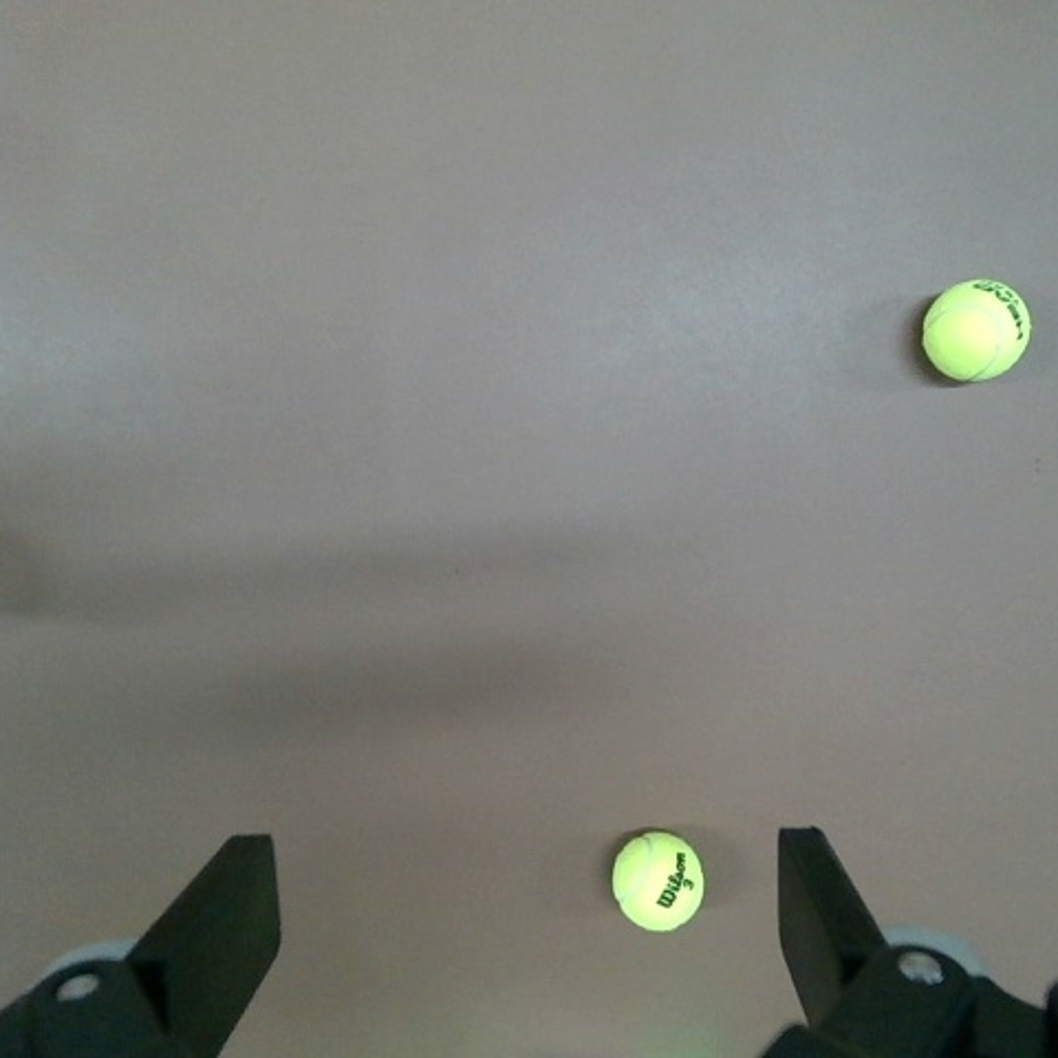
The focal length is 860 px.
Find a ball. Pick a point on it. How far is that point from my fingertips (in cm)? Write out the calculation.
Where the fingertips would meet: at (528, 843), depth ≈ 16.4 cm
Ball: at (979, 320), depth ≈ 55.3 cm
Ahead = object depth - fingertip depth = 55.3 - 16.4 = 38.9 cm
Right of the fingertips ≈ 26.8 cm
Down from the fingertips ≈ -19.8 cm
Straight-line distance = √(ahead² + right² + down²) = √(38.9² + 26.8² + (-19.8)²) = 51.2 cm
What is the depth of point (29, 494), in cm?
64.2
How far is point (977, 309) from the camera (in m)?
0.55
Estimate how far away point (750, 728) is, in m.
0.66
